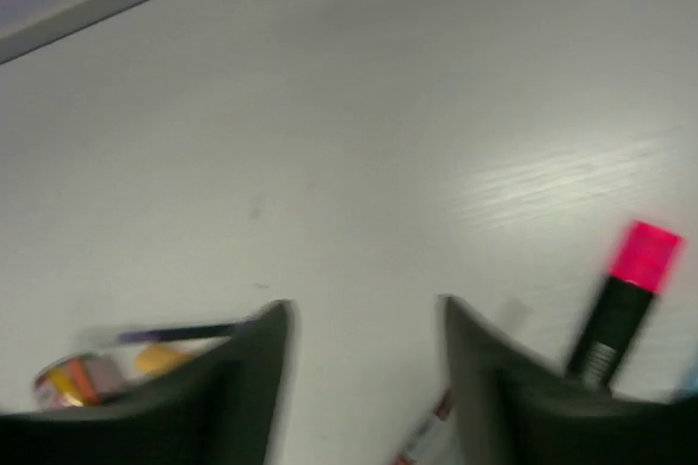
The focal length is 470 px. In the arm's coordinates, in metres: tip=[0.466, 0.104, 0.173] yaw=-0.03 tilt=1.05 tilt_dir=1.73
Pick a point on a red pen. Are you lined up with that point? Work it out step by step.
Red pen: pixel (419, 441)
Where the gripper would land if it went straight down: (450, 310)
Error right in the image ≈ -0.021 m
Error up in the image ≈ -0.076 m
Image right, in the arm's axes = (cos(yaw), sin(yaw)) = (cos(-0.03), sin(-0.03)) = (1.000, -0.030)
Image up, in the arm's axes = (-sin(yaw), cos(yaw)) = (0.030, 1.000)
Move = error right × image right + error up × image up = -0.021 × (1.000, -0.030) + (-0.076) × (0.030, 1.000) = (-0.023, -0.075) m
Goal = tip + move = (0.466, 0.104) + (-0.023, -0.075) = (0.443, 0.029) m
Length of the move = √((-0.023)² + (-0.075)²) = 0.078 m
Lined up (within 0.02 m)? 0.078 ≥ 0.02, so no
